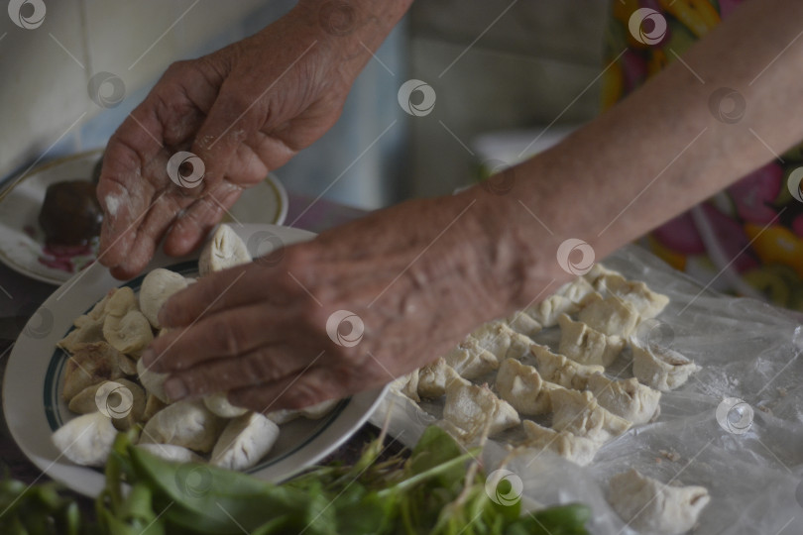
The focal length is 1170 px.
What gripper opening do I need for the dark food piece on plate? Use centimeters. Return JSON. Answer: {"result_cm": 4.6}
Guess how far the dark food piece on plate is from the lens. Use centimeters. Return JSON. Answer: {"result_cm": 79.8}
